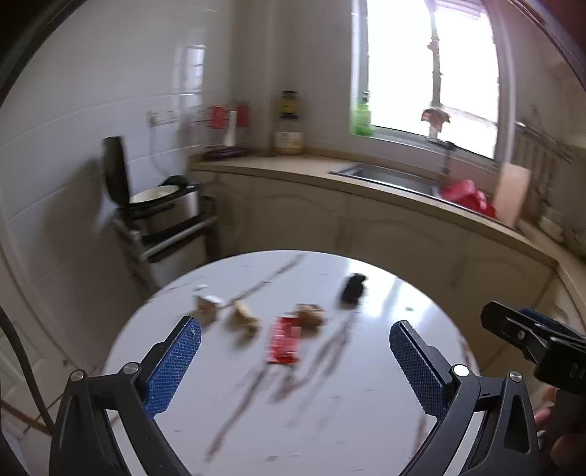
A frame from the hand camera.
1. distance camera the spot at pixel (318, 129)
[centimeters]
131.7
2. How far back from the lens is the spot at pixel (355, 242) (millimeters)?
915
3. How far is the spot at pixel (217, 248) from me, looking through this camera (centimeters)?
125.2
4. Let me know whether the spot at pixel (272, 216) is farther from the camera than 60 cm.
Yes.
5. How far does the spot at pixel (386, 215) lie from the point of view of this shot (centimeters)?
79.9
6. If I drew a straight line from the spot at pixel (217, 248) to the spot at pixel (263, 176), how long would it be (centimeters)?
48.3
